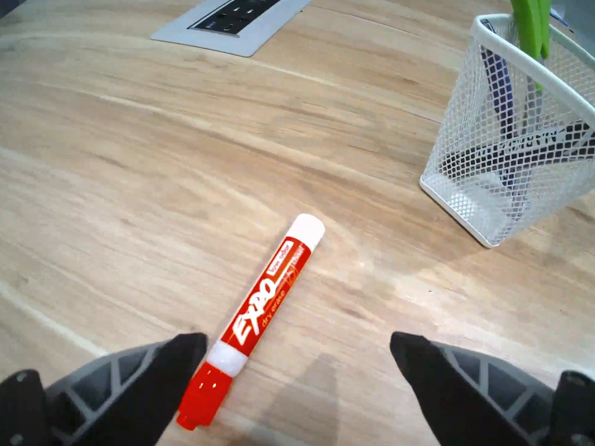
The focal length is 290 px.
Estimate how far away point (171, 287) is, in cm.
15.7
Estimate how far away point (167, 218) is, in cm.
17.6
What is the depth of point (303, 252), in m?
0.159
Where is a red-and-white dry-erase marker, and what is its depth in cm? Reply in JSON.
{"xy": [226, 358], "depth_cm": 13.5}
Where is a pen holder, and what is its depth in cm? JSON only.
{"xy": [525, 142], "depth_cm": 12.5}
